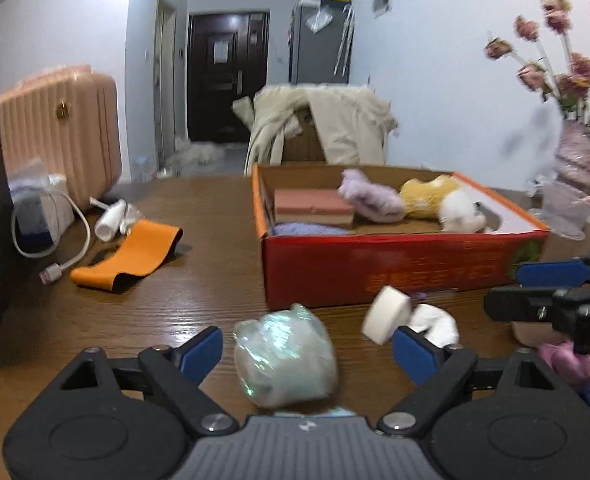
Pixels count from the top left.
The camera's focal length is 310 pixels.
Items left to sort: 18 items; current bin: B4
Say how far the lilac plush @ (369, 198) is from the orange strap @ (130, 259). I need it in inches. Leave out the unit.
11.7
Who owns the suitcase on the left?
Can't tell from the photo.
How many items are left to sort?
18 items
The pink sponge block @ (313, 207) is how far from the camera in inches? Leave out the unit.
15.2
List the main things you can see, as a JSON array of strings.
["suitcase", "open box", "soft items in the box", "orange strip", "white cable", "shiny plastic-wrapped bundle", "flowers in a vase", "beige garment", "dark door", "wooden table", "robot gripper"]
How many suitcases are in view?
There is one suitcase in view.
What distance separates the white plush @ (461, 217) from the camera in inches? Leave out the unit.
14.6
